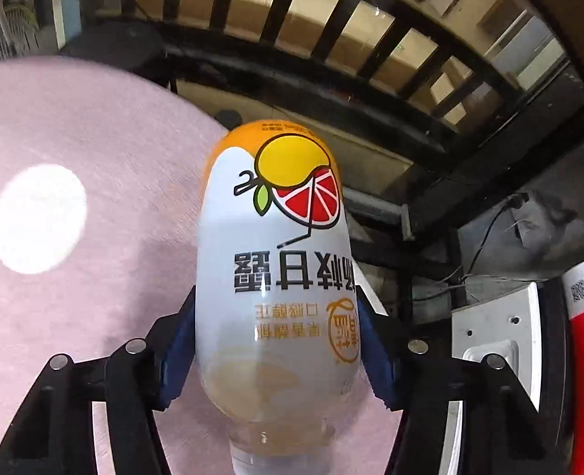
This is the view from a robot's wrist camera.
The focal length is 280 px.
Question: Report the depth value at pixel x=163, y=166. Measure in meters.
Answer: about 0.154 meters

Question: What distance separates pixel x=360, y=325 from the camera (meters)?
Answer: about 0.102 meters

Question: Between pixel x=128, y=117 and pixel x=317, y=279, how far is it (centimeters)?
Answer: about 16.7 centimeters

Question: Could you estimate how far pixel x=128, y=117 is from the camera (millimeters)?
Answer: about 157 millimeters

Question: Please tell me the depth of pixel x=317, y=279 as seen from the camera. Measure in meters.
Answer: about 0.092 meters

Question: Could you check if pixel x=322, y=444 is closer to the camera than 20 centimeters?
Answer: yep

